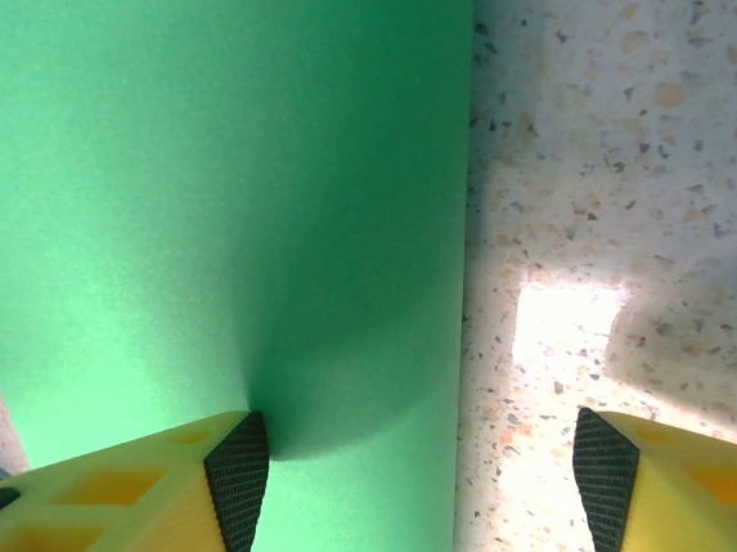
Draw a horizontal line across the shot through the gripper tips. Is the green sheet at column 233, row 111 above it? Yes.
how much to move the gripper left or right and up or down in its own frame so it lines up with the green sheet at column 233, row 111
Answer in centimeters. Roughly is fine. 3 cm to the left, then 6 cm up.
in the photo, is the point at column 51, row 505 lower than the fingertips Yes.
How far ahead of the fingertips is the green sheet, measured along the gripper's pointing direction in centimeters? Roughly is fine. 1 cm.
